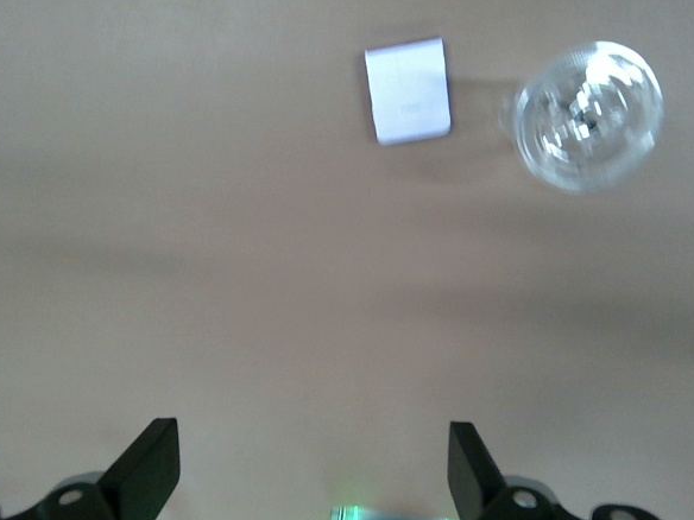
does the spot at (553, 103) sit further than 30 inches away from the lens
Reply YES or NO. NO.
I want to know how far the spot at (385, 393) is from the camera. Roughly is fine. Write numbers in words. Twenty-three inches.
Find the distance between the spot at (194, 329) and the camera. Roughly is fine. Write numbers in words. Twenty-two inches.
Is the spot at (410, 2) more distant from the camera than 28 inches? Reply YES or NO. NO.
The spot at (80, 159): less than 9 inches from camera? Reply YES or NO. NO.
